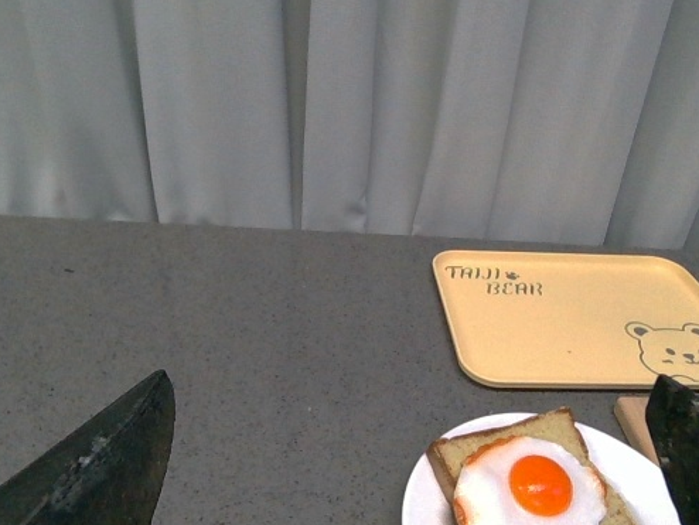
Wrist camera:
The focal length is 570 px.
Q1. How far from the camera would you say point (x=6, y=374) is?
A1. 489 millimeters

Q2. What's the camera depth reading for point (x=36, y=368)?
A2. 496 millimeters

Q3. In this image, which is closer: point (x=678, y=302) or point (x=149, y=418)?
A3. Point (x=149, y=418)

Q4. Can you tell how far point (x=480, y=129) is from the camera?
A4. 654 millimeters

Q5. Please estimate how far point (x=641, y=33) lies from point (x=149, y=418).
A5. 672 millimeters

